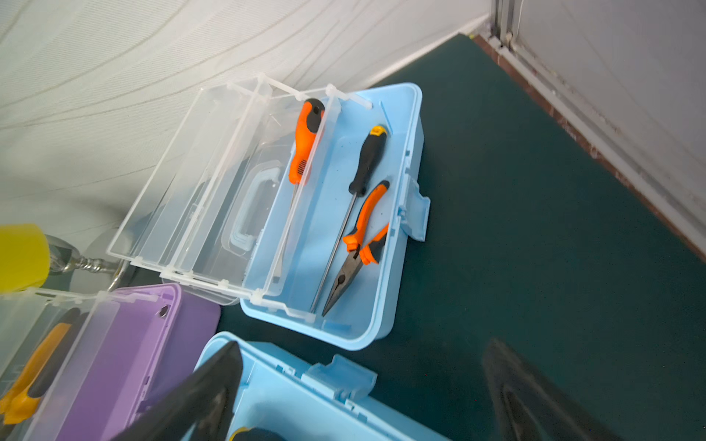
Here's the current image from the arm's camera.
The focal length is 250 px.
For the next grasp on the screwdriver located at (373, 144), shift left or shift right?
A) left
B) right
B
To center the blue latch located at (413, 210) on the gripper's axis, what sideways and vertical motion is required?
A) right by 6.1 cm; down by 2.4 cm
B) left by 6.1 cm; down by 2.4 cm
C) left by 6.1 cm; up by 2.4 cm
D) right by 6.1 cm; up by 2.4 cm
A
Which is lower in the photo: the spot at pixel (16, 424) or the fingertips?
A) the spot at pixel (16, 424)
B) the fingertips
A
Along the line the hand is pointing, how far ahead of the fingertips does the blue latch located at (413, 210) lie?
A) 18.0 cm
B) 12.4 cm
A
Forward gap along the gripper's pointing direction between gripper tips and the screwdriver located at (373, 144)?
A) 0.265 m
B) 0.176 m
A
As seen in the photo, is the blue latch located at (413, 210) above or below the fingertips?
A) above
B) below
A
